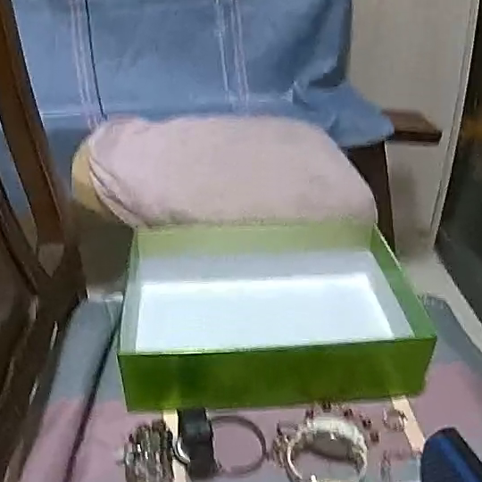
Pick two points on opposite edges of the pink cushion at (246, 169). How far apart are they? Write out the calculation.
True size ~ 39.4 cm
Opposite edges: (74, 174), (353, 167)
Size in the image = sqrt((353 - 74)**2 + (174 - 167)**2) = 279 px
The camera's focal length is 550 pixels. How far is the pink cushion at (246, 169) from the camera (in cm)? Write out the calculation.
Depth = focal length * true size / size in the image = 550 * 39.4 / 279 = 77.7 cm
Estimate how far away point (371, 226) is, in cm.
61.2
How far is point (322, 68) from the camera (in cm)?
116.8
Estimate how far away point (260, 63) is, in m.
1.17
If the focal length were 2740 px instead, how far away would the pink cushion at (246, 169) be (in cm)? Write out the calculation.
Depth = focal length * true size / size in the image = 2740 * 39.4 / 279 = 386.9 cm
